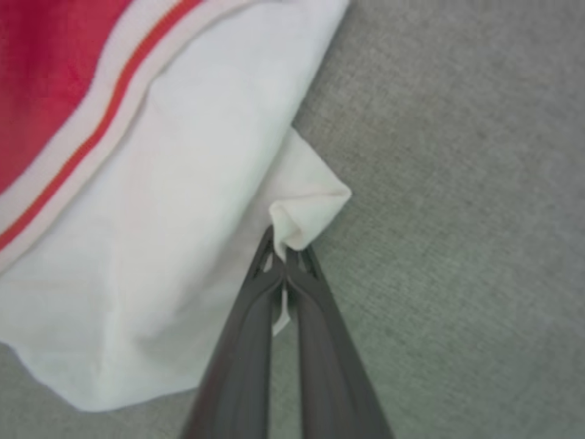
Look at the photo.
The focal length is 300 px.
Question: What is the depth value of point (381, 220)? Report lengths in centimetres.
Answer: 9.9

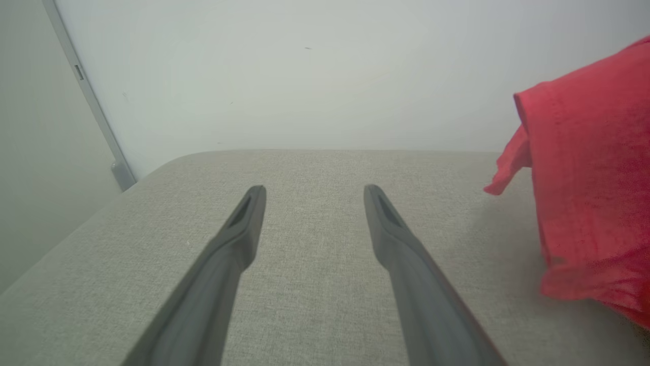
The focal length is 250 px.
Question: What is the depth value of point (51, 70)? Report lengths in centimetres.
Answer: 55.3

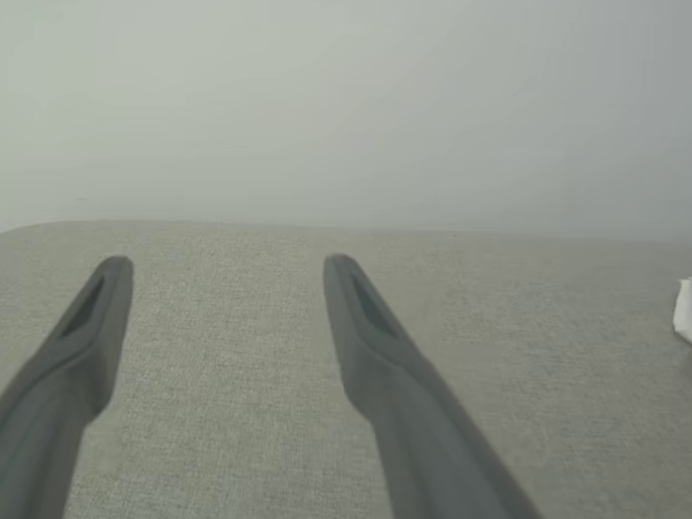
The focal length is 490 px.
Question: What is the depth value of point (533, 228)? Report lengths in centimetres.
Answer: 65.4

